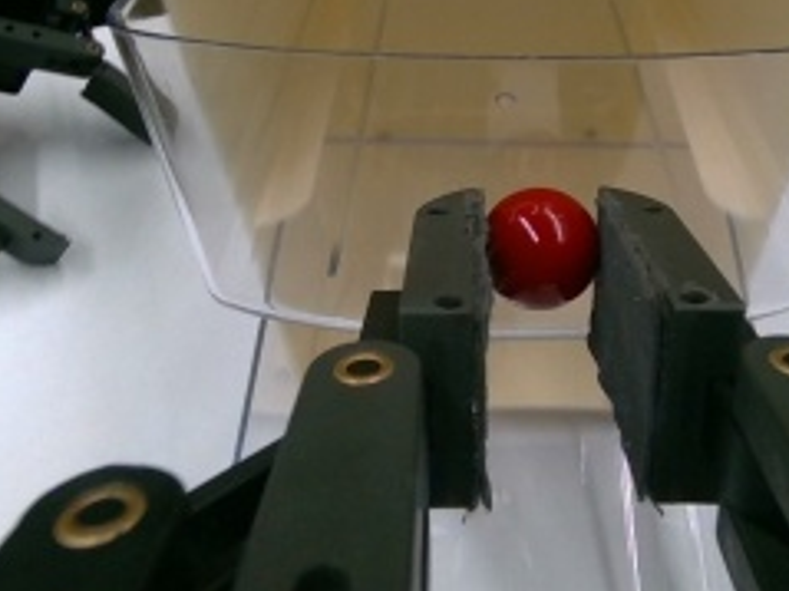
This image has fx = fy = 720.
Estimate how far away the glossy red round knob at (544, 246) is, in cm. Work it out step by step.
Actual size ≈ 1.7 cm
Edge pixels: (544, 189), (544, 308)
Size in pixels = 308 − 189 = 119 px
Distance = focal length × actual size / size in pixels = 720 × 1.7 / 119 = 10.3 cm
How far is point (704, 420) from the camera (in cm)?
7.6
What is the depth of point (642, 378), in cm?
7.9
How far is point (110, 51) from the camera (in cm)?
40.5
